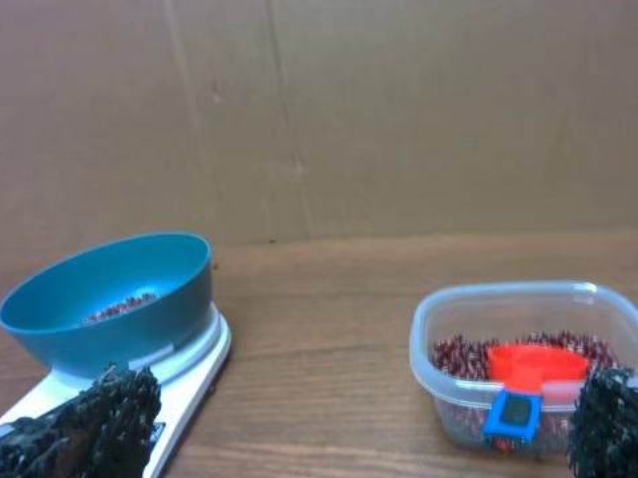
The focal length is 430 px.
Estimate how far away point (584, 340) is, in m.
0.334
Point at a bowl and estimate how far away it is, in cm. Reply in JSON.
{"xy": [152, 263], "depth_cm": 45.5}
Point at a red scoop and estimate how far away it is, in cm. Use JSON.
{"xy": [536, 369], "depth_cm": 26.0}
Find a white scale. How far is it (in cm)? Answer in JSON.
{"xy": [186, 369], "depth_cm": 36.7}
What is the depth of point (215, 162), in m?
0.630
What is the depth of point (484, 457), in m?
0.292
